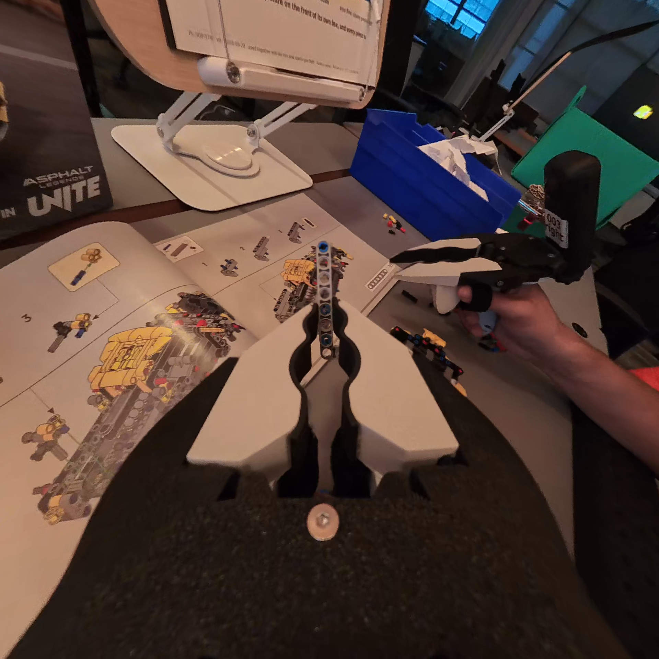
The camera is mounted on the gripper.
How far is the open instruction booklet near x=142, y=321 from me, looking through this camera? Report lengths in cm.
That's 17.9 centimetres.
Which has more distance from the camera: the grey beam near x=325, y=285 or the blue bin near x=427, y=178?
The blue bin, by depth.
The blue bin near x=427, y=178 and the open instruction booklet near x=142, y=321: distance? Report lengths in cm.
Just about 45.1 centimetres.
camera to point x=124, y=256 distance pls
Report lengths in cm.
Roughly 19.6 centimetres.
what is distance of point x=336, y=171 to the camera
Report lengths in cm.
51.3 centimetres or so.
